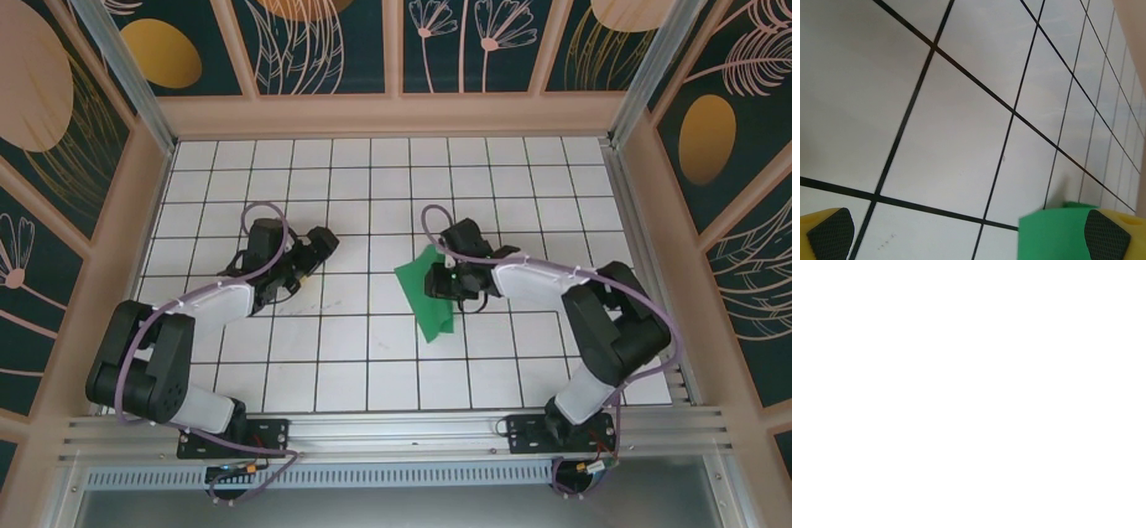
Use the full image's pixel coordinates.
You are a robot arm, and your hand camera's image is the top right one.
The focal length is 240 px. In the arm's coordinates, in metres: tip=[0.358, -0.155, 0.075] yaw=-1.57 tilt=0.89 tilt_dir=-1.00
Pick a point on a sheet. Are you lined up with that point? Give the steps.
Sheet: at (1052, 243)
Where the gripper would land if lowered vertically: (887, 188)
Gap right in the image ≈ 0.182 m
Gap up in the image ≈ -0.092 m
Image right, in the arm's axes = (cos(yaw), sin(yaw)) = (cos(-1.57), sin(-1.57)) = (0.001, -1.000)
Image up, in the arm's axes = (-sin(yaw), cos(yaw)) = (1.000, 0.001)
Move = gap right · image right + gap up · image up = 0.182 · (0.001, -1.000) + (-0.092) · (1.000, 0.001) = (-0.092, -0.182) m
Target = tip + move = (0.358, -0.155) + (-0.092, -0.182) = (0.266, -0.337) m
Length of the move = √((-0.092)² + (-0.182)²) = 0.204 m
Lined up (within 0.02 m)? 0.204 ≥ 0.02, so no
